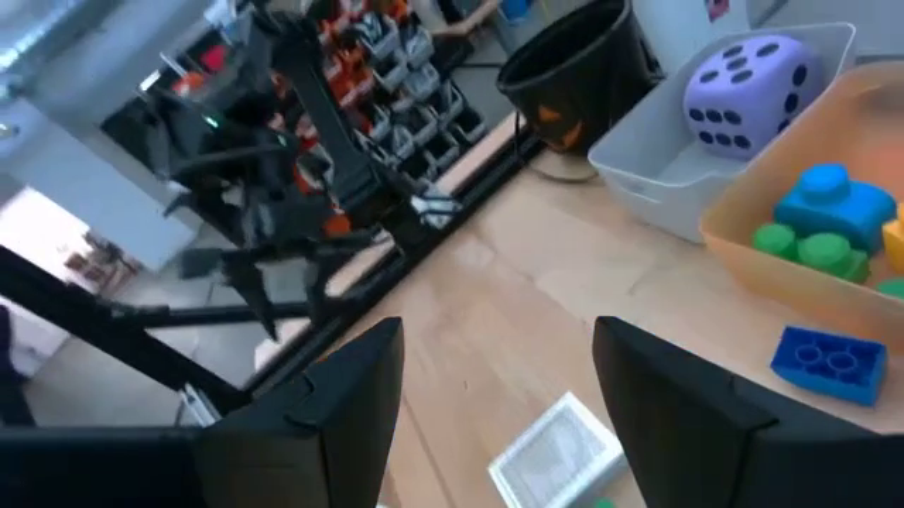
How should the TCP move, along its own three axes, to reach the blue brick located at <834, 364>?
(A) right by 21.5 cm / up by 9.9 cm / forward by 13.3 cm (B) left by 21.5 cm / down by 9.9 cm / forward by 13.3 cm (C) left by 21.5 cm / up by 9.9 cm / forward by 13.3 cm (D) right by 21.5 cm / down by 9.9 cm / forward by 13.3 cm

D

